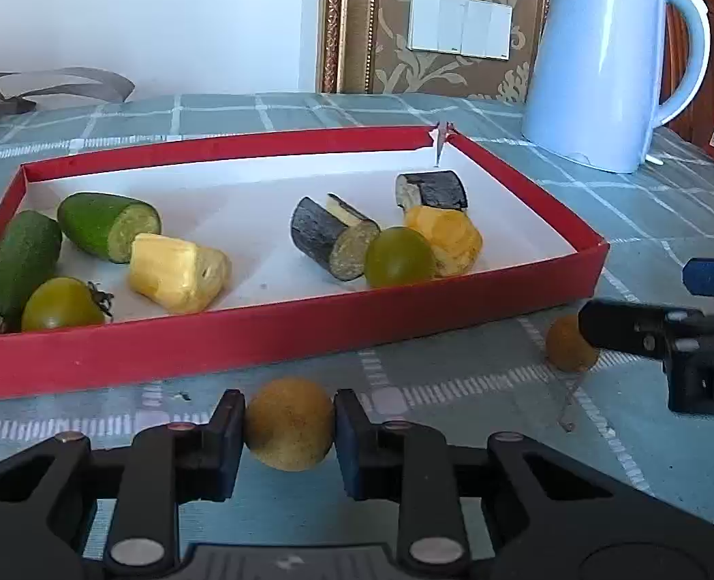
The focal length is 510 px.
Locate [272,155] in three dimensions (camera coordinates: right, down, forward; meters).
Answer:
(-0.059, -0.095, 0.349)

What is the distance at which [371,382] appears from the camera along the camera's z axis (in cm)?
20.6

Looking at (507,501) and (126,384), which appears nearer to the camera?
(507,501)

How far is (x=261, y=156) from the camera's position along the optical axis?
34.6 centimetres

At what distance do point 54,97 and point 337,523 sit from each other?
0.577 m

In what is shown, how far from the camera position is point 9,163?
0.357 m

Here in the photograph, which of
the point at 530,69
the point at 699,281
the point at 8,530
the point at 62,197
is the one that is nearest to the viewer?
the point at 8,530

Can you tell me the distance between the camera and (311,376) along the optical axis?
20.5 cm

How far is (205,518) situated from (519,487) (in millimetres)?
107

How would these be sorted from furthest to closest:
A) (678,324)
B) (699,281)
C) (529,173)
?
(529,173) → (699,281) → (678,324)

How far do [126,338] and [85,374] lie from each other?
2.5 cm

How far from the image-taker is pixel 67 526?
67mm

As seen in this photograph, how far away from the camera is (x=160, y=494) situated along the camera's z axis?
72 mm

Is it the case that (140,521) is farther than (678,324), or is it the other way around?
(678,324)

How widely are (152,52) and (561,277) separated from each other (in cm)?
66.6

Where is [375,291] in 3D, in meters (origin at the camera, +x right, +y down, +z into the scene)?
(0.007, 0.001, 0.198)

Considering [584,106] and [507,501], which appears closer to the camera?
[507,501]

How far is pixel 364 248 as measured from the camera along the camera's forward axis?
9.94 inches

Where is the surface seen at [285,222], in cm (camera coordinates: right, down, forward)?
(-4.3, -4.1, 30.1)

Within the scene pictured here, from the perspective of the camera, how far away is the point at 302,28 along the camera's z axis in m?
0.690

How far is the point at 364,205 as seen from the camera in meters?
0.330

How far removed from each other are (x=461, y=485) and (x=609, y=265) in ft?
0.899

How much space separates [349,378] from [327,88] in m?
0.556
